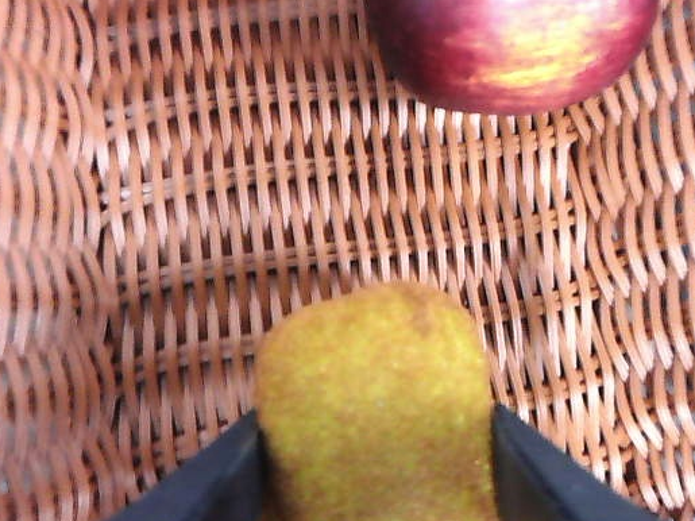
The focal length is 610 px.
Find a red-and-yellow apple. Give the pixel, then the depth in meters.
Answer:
[512, 20], 0.123 meters

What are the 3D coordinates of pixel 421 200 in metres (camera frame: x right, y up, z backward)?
(0.020, 0.017, -0.168)

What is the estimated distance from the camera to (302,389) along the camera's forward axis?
0.11 meters

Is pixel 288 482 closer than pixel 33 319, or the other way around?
pixel 288 482

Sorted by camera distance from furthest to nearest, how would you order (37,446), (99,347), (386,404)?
1. (99,347)
2. (37,446)
3. (386,404)

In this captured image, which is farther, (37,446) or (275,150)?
(275,150)

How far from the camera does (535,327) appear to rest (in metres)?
0.17

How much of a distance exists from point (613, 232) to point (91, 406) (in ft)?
0.46

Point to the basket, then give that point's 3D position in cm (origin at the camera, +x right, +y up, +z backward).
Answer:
(139, 224), at (-5.3, 0.9, -16.0)

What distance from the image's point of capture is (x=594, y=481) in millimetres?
88

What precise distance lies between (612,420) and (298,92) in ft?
0.40

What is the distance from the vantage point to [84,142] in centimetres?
15.6

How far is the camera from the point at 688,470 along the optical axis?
0.15 metres

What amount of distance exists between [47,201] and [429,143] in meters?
0.10

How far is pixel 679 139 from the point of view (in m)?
0.14

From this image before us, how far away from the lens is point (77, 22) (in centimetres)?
16.1

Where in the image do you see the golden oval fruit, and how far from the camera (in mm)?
[374,494], 108 mm

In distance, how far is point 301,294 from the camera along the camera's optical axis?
6.33 inches

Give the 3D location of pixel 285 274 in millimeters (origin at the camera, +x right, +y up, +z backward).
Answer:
(-16, -4, -161)
